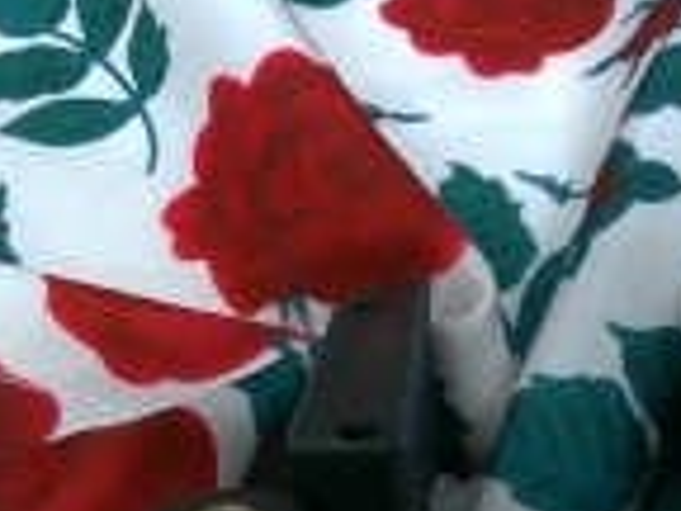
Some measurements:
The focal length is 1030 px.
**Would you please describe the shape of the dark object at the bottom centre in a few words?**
A rectangular block

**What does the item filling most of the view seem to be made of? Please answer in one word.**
Fabric

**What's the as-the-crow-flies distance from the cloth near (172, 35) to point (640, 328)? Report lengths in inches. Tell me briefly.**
~2.9 inches

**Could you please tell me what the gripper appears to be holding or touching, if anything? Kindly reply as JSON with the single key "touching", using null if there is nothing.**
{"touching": "white cloth with red flowers and green leaves"}

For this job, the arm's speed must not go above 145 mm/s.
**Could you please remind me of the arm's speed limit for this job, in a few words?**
145 mm/s

